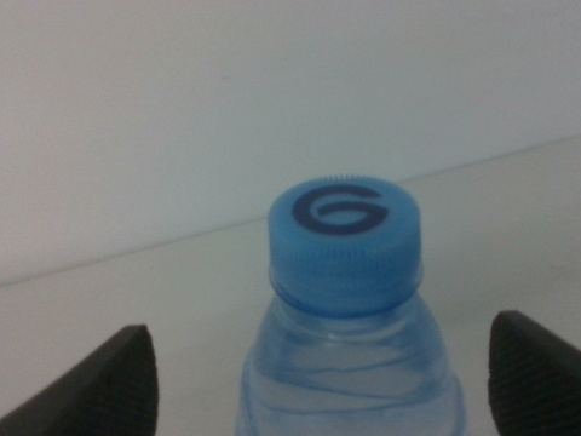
The 3D distance between the point at (x=289, y=113) and the point at (x=21, y=344) comes to 8.9 inches.
The depth of the point at (x=321, y=58) is 15.0 inches.
The distance between the camera and the point at (x=289, y=113) comes out to 15.6 inches.
In this image, the depth of the point at (x=545, y=191) is roughly 17.0 inches.
Out of the point at (x=275, y=68) and the point at (x=21, y=344), the one further from the camera is the point at (x=275, y=68).
